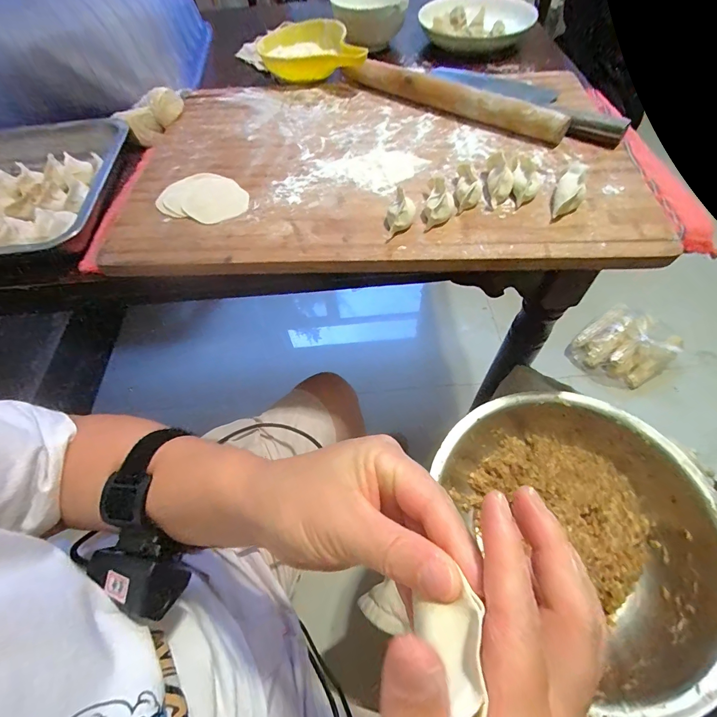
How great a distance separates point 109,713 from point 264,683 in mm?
154

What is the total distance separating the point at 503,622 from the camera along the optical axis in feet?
0.421

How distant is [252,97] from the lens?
22.14 inches

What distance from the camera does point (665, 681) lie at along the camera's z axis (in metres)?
0.366

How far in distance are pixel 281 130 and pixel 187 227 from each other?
20.9 centimetres

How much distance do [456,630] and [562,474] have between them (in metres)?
0.439

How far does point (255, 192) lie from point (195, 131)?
7.50 inches

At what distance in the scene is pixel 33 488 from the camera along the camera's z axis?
235 mm

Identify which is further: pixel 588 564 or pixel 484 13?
pixel 484 13

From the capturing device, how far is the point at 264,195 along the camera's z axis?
0.427 meters

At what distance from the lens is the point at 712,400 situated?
1.189 metres

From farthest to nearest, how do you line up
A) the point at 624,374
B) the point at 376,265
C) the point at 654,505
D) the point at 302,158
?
the point at 624,374 → the point at 654,505 → the point at 302,158 → the point at 376,265

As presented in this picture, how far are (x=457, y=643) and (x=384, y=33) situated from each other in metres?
0.795

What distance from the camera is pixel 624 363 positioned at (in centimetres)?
106.8

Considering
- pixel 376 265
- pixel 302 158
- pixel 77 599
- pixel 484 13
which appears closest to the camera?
pixel 77 599

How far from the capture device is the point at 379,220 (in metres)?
0.391

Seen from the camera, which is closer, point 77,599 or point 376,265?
point 77,599

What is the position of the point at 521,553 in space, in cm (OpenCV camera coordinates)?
(6.2, 7.4, 13.9)

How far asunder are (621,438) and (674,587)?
6.98 inches

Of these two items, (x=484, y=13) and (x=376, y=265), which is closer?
(x=376, y=265)

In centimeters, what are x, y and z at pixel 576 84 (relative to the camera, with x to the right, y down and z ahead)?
(30.3, -38.2, 51.0)

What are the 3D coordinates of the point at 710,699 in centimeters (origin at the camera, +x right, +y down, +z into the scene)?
(32.7, 31.6, 33.9)

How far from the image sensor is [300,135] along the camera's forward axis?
49.1cm
